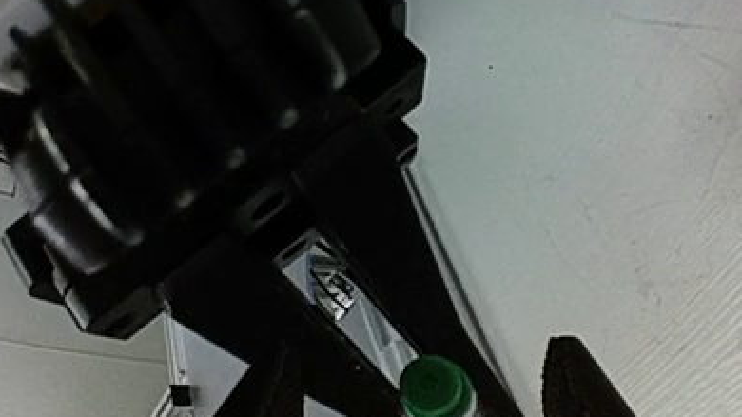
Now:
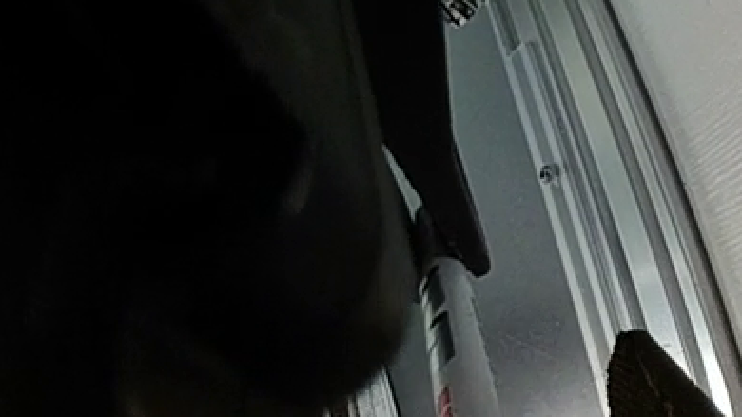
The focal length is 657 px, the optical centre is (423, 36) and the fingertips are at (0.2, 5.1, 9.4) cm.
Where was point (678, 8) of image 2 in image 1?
[530, 312]
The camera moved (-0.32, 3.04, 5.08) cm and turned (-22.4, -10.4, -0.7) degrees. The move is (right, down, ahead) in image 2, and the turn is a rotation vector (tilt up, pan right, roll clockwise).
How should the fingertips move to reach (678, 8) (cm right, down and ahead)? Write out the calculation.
In image 1: (530, 312)
Lens distortion: too large to triangulate
Depth ≈ 31.5 cm
Right of the camera ≈ 12.9 cm
Down from the camera ≈ -1.4 cm
From the fingertips = (right, down, depth) − fingertips = (12.9, -1.4, 31.5) − (0.2, 5.1, 9.4) = (12.7, -6.5, 22.1) cm
Between the fingers? no
